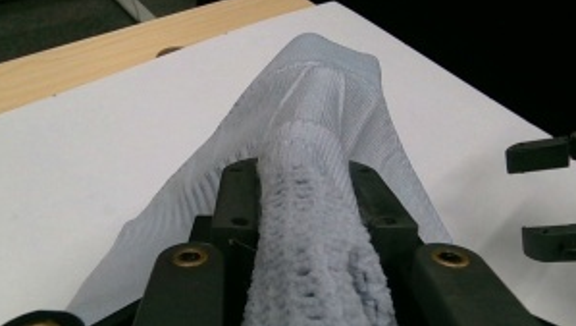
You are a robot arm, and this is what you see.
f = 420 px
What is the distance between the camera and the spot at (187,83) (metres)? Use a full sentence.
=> The distance from the camera to the spot at (187,83) comes out to 0.413 metres.
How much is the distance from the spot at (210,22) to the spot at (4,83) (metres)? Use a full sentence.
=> Taking depth into account, the spot at (210,22) and the spot at (4,83) are 0.251 metres apart.
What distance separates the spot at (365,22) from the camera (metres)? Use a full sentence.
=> The estimated depth of the spot at (365,22) from the camera is 0.573 metres.
